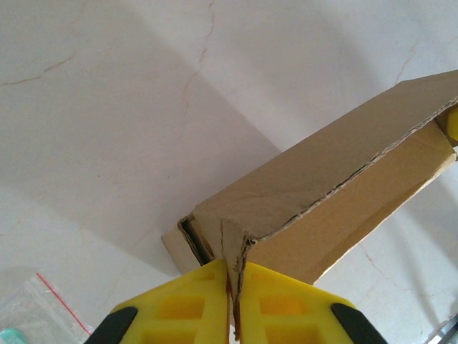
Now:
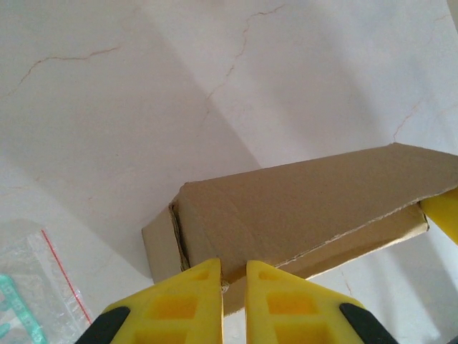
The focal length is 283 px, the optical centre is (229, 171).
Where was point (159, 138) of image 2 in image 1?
[140, 148]
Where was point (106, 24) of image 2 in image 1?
[53, 31]
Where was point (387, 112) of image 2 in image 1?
[383, 61]
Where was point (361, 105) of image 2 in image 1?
[354, 60]
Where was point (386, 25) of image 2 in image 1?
out of view
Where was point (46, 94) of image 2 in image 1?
[5, 127]
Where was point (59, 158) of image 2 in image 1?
[36, 194]
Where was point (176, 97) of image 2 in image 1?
[149, 97]
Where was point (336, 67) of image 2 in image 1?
[319, 23]
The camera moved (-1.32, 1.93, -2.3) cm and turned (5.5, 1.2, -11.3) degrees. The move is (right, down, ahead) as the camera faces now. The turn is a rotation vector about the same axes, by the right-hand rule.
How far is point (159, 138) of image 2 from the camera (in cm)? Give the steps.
Same point in image 1: (140, 148)
Lens distortion: small
With the camera's turn undone = (140, 148) rotated by (-5.5, -1.2, 11.3) degrees = (138, 157)
Shift in x = 138 - 159 = -21 px
Pixels from centre = 138 - 229 = -91 px
Depth = (focal length · move right - pixels from centre · move ahead) / shift = (283 · (-1.32) - (-91) · (-2.3)) / (-21) = (-373.56 - 209.3) / (-21) = -582.86 / (-21) = 27.8 cm
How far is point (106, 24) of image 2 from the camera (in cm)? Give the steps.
Same point in image 1: (53, 31)
Lens distortion: small
With the camera's turn undone = (53, 31) rotated by (-5.5, -1.2, 11.3) degrees = (81, 31)
Shift in x = 81 - 106 = -25 px
Pixels from centre = 81 - 229 = -148 px
Depth = (focal length · move right - pixels from centre · move ahead) / shift = (283 · (-1.32) - (-148) · (-2.3)) / (-25) = (-373.56 - 340.4) / (-25) = -713.96 / (-25) = 28.6 cm
